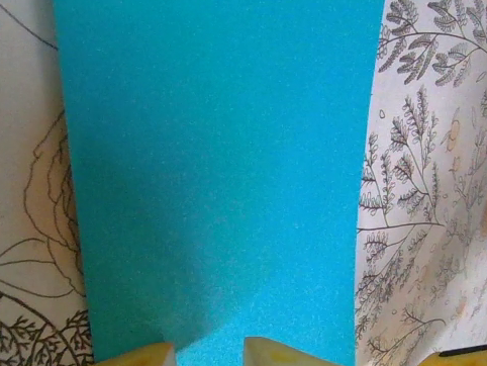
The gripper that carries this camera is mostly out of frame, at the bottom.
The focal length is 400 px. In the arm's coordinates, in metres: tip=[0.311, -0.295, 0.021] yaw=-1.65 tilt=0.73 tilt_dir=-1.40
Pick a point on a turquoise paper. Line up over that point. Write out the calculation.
Turquoise paper: pixel (218, 86)
Going straight down, the gripper lands at: (192, 347)
Offset right in the image ≈ 0.007 m
Offset up in the image ≈ 0.062 m
Image right, in the arm's axes = (cos(yaw), sin(yaw)) = (cos(-1.65), sin(-1.65)) = (-0.079, -0.997)
Image up, in the arm's axes = (-sin(yaw), cos(yaw)) = (0.997, -0.079)
Move = offset right · image right + offset up · image up = 0.007 · (-0.079, -0.997) + 0.062 · (0.997, -0.079) = (0.061, -0.012) m
Target = tip + move = (0.311, -0.295) + (0.061, -0.012) = (0.372, -0.307) m
Length of the move = √(0.061² + (-0.012)²) = 0.062 m
Already lined up (within 0.02 m)? 0.062 ≥ 0.02, so no
